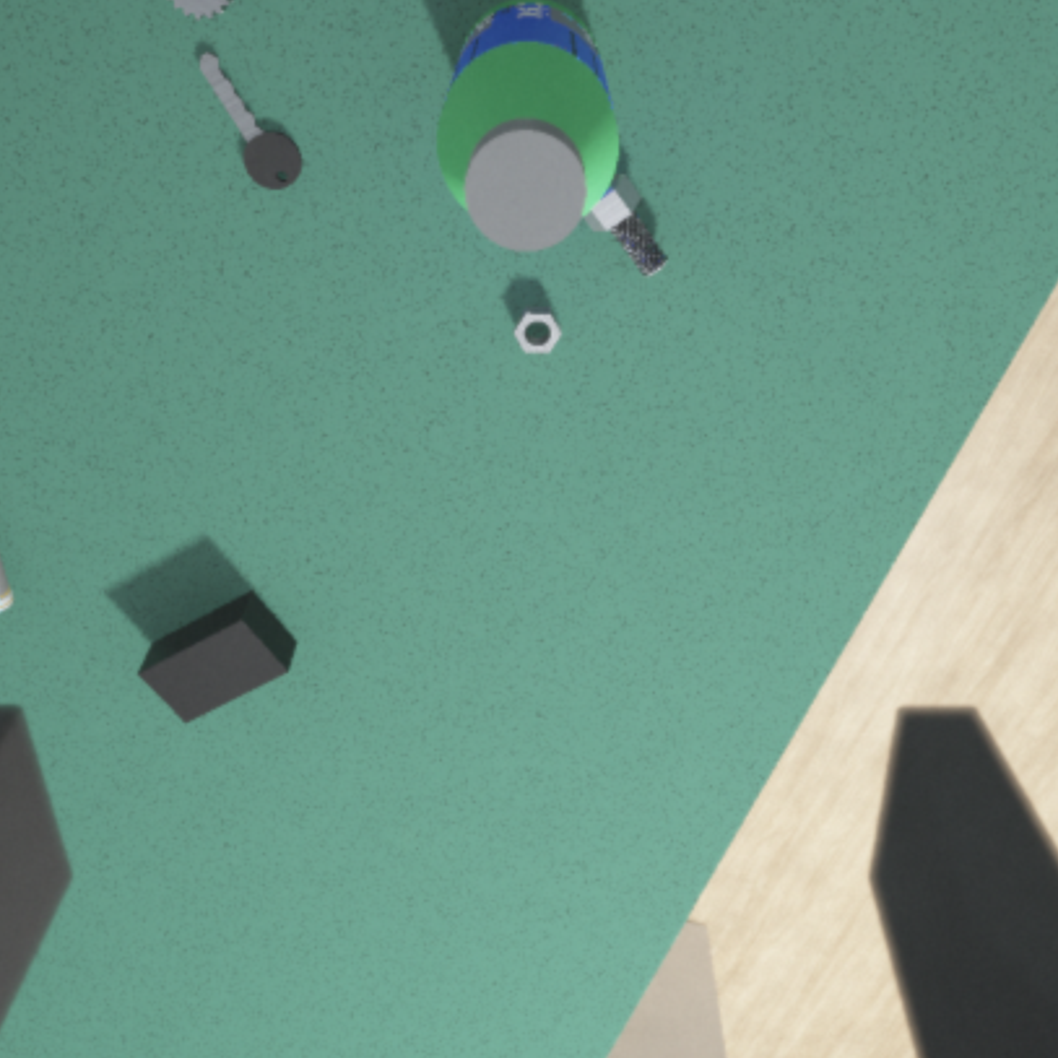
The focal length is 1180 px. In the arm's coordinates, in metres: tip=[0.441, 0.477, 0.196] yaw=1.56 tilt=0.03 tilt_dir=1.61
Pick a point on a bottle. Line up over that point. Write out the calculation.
Bottle: at (529, 126)
Where the gripper would land: (514, 159)
Gap right in the picture ≈ 0.003 m
Gap up in the picture ≈ 0.007 m
Picture right, in the arm's axes = (cos(yaw), sin(yaw)) = (cos(1.56), sin(1.56)) = (0.011, 1.000)
Picture up, in the arm's axes = (-sin(yaw), cos(yaw)) = (-1.000, 0.011)
Move = gap right × picture right + gap up × picture up = 0.003 × (0.011, 1.000) + 0.007 × (-1.000, 0.011) = (-0.007, 0.003) m
Goal = tip + move = (0.441, 0.477) + (-0.007, 0.003) = (0.434, 0.480) m
Distance to move = √((-0.007)² + 0.003²) = 0.008 m
Lined up before moving (within 0.02 m)? 0.008 < 0.02, so yes
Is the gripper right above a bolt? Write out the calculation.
Bolt: at (627, 224)
Where the gripper would land: (514, 159)
Gap right in the picture ≈ 0.037 m
Gap up in the picture ≈ -0.060 m
Picture right, in the arm's axes = (cos(yaw), sin(yaw)) = (cos(1.56), sin(1.56)) = (0.011, 1.000)
Picture up, in the arm's axes = (-sin(yaw), cos(yaw)) = (-1.000, 0.011)
Move = gap right × picture right + gap up × picture up = 0.037 × (0.011, 1.000) + (-0.060) × (-1.000, 0.011) = (0.060, 0.036) m
Goal = tip + move = (0.441, 0.477) + (0.060, 0.036) = (0.501, 0.513) m
Distance to move = √(0.060² + 0.036²) = 0.070 m
Lined up (within 0.02 m)? 0.070 ≥ 0.02, so no
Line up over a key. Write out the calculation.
Key: at (261, 141)
Where the gripper would land: (514, 159)
Gap right in the picture ≈ -0.096 m
Gap up in the picture ≈ -0.030 m
Picture right, in the arm's axes = (cos(yaw), sin(yaw)) = (cos(1.56), sin(1.56)) = (0.011, 1.000)
Picture up, in the arm's axes = (-sin(yaw), cos(yaw)) = (-1.000, 0.011)
Move = gap right × picture right + gap up × picture up = -0.096 × (0.011, 1.000) + (-0.030) × (-1.000, 0.011) = (0.029, -0.096) m
Goal = tip + move = (0.441, 0.477) + (0.029, -0.096) = (0.470, 0.381) m
Distance to move = √(0.029² + (-0.096)²) = 0.100 m
Lined up before moving (within 0.02 m)? 0.100 ≥ 0.02, so no
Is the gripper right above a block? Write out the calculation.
Block: at (219, 658)
Where the gripper would land: (514, 159)
Gap right in the picture ≈ -0.139 m
Gap up in the picture ≈ -0.248 m
Picture right, in the arm's axes = (cos(yaw), sin(yaw)) = (cos(1.56), sin(1.56)) = (0.011, 1.000)
Picture up, in the arm's axes = (-sin(yaw), cos(yaw)) = (-1.000, 0.011)
Move = gap right × picture right + gap up × picture up = -0.139 × (0.011, 1.000) + (-0.248) × (-1.000, 0.011) = (0.246, -0.142) m
Goal = tip + move = (0.441, 0.477) + (0.246, -0.142) = (0.687, 0.335) m
Distance to move = √(0.246² + (-0.142)²) = 0.284 m
Lined up (within 0.02 m)? 0.284 ≥ 0.02, so no
